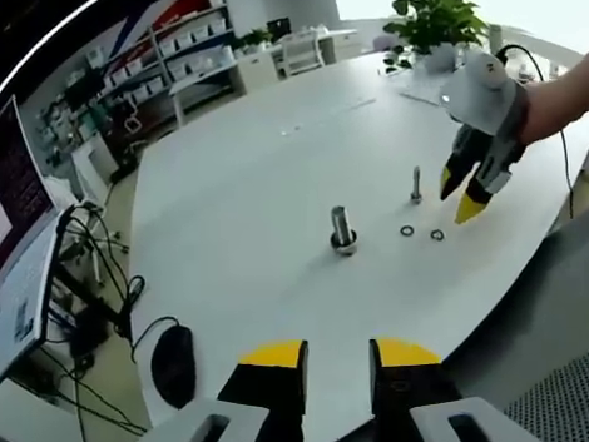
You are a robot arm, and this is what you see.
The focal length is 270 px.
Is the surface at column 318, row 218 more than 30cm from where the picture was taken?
yes
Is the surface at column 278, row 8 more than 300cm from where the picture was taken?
yes
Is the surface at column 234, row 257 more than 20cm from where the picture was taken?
yes
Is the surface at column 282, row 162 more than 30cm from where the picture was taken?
yes
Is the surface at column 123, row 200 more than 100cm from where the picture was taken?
yes
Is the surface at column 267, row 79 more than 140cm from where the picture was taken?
yes
